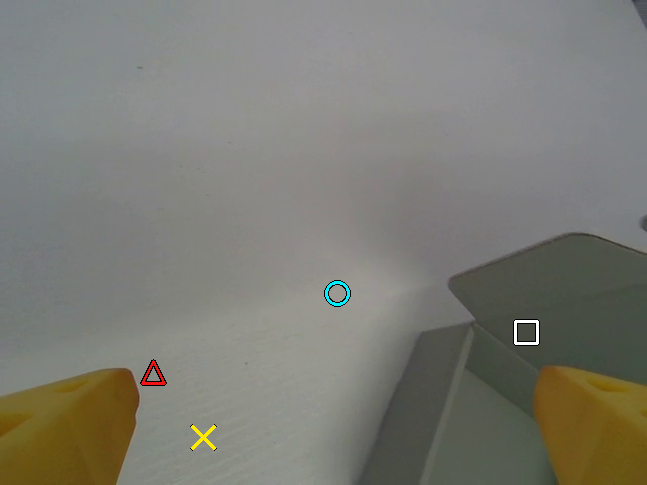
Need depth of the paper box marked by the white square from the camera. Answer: ~20.3 centimetres
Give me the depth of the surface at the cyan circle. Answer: ~24.0 centimetres
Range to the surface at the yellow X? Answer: ~18.6 centimetres
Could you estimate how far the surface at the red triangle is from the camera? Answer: ~18.6 centimetres
